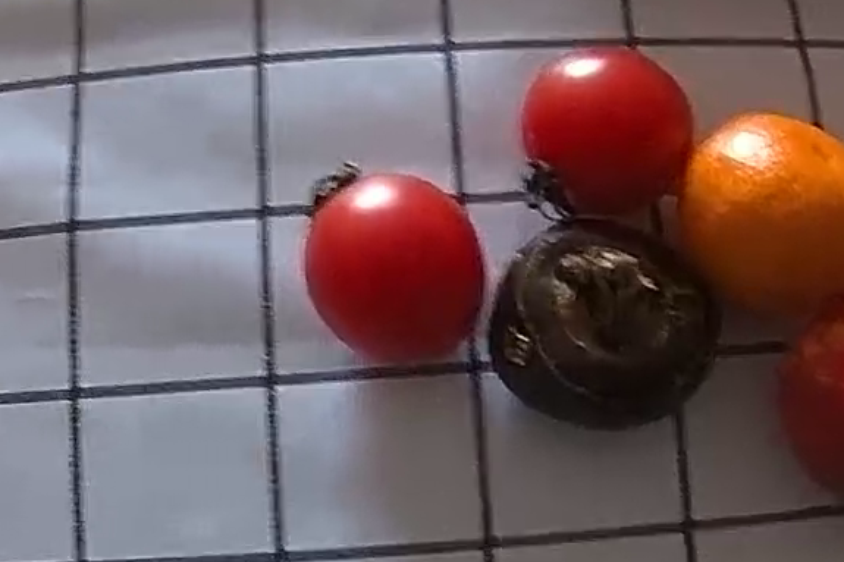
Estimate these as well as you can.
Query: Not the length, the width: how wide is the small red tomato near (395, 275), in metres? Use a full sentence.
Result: The span of the small red tomato near (395, 275) from edge to edge is 0.034 meters.
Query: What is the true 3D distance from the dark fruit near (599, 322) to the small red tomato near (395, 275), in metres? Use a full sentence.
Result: Measured point to point, the dark fruit near (599, 322) and the small red tomato near (395, 275) are 0.038 meters apart.
